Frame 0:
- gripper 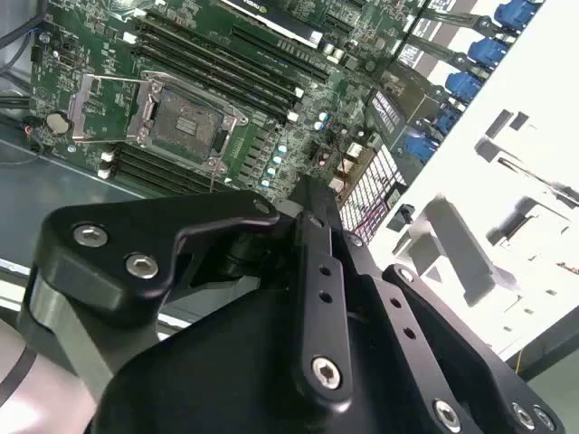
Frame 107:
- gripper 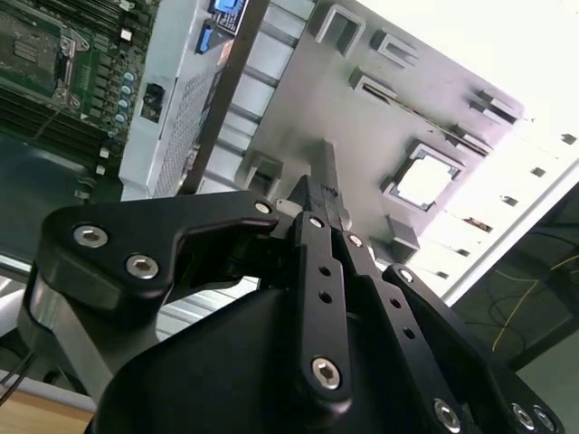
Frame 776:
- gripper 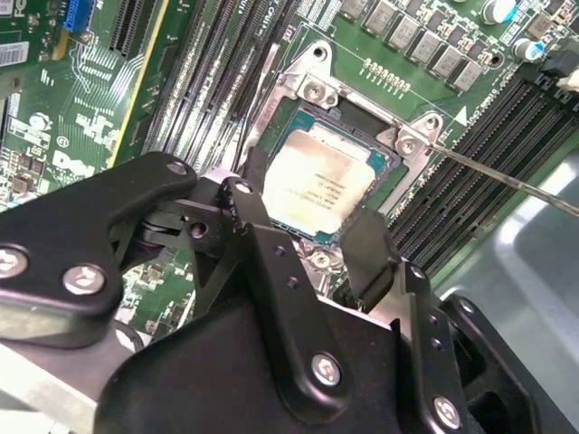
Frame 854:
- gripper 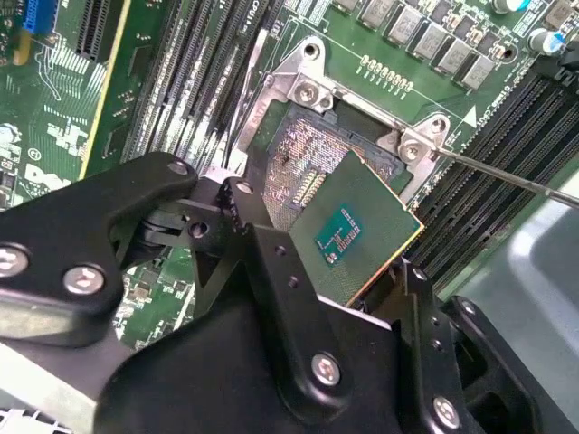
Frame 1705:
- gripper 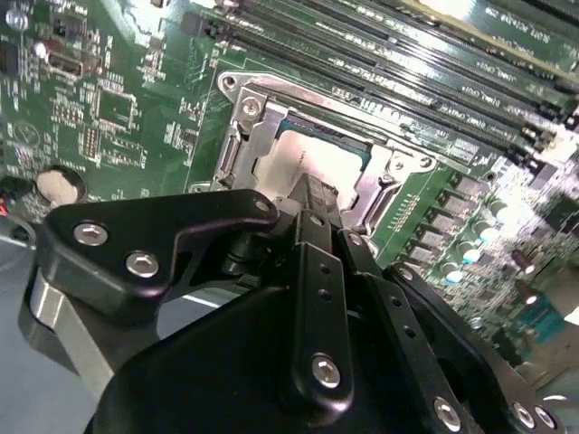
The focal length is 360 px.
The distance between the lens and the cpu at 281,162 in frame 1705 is 16 centimetres.
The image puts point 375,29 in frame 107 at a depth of 30 centimetres.
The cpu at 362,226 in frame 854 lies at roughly 12 centimetres from the camera.
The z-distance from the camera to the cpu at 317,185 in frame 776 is 16 centimetres.
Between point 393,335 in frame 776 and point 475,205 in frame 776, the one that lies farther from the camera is point 475,205 in frame 776.
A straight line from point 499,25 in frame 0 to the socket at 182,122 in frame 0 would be 26 centimetres long.
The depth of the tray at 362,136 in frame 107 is 35 centimetres.
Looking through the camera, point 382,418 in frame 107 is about 7 centimetres away.
